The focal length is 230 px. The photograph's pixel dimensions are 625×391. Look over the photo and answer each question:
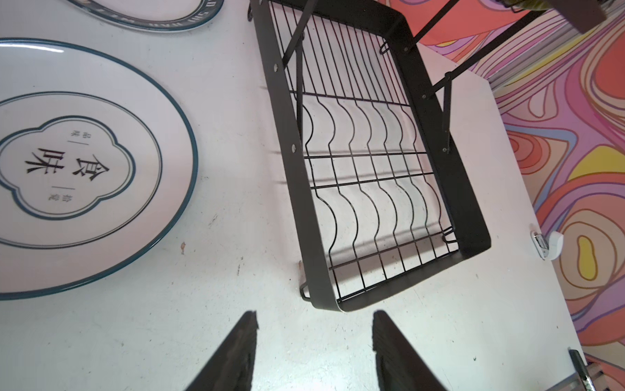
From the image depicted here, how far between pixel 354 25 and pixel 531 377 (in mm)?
655

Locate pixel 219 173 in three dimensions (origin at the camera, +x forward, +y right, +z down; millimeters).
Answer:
(261, -103, -23)

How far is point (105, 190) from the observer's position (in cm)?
21.1

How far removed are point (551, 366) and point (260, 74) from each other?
697mm

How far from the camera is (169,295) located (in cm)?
21.1

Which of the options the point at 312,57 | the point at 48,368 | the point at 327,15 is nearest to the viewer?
the point at 48,368

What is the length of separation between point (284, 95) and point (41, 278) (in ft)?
0.810

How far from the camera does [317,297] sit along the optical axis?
227 mm

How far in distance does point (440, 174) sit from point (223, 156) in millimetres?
342

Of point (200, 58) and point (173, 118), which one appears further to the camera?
point (200, 58)

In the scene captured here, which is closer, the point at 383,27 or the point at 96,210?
the point at 96,210

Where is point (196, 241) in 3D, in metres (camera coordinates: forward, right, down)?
(0.233, -0.114, 0.043)

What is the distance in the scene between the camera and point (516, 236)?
0.510 metres

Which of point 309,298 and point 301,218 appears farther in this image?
point 309,298

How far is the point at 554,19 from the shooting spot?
58.1 cm

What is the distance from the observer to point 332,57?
36.6 centimetres

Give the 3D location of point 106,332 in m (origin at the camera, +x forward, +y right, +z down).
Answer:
(0.186, -0.162, 0.101)

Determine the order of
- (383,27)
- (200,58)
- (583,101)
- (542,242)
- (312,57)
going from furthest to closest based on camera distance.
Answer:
1. (583,101)
2. (542,242)
3. (383,27)
4. (312,57)
5. (200,58)

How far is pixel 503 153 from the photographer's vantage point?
604 mm

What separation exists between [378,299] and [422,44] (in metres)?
0.607

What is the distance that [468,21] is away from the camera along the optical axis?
1.874 ft

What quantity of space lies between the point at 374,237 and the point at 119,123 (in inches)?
12.16

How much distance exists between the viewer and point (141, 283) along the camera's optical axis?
20.5 centimetres
